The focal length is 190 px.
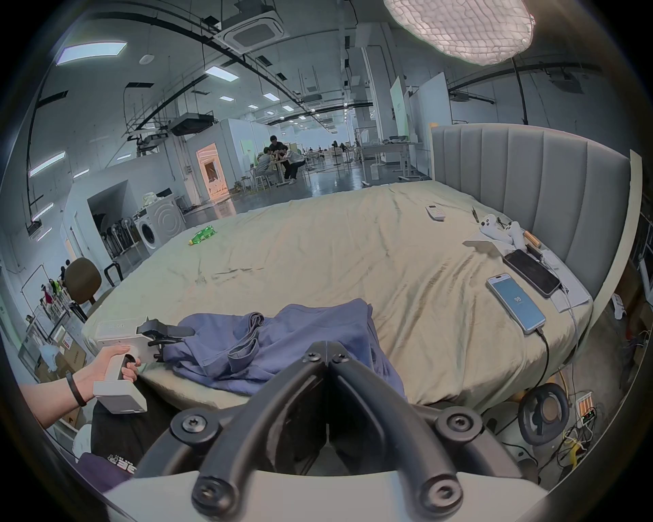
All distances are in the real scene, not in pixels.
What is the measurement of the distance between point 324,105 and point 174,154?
6123mm

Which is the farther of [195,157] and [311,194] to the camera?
[195,157]

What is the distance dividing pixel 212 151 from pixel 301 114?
12.162ft

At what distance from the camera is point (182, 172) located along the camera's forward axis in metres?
5.59

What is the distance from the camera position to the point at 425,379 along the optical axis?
0.21m

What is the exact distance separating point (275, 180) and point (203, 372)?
230.21 inches

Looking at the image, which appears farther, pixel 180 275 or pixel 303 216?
pixel 303 216

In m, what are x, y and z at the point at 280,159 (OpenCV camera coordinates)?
(-1.348, -2.971, 5.022)

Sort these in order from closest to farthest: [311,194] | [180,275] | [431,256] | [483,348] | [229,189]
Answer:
[483,348] → [431,256] → [180,275] → [311,194] → [229,189]

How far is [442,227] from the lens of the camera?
539mm

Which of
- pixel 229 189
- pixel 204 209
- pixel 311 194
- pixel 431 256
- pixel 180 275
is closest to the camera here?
pixel 431 256

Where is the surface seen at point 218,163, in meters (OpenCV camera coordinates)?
(-4.202, -3.794, 6.096)

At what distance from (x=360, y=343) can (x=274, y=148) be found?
19.747ft

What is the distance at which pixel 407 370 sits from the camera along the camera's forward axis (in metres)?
0.23

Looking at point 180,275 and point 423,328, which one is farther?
point 180,275

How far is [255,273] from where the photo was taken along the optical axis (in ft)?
1.69

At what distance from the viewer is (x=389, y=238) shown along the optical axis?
544 mm

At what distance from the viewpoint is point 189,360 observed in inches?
10.36

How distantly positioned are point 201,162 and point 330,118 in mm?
5304

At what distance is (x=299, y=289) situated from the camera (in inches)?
16.79

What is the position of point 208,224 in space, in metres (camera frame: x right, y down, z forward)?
(-0.879, -0.277, 1.251)

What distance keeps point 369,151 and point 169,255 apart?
307.6cm

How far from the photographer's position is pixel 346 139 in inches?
249.84
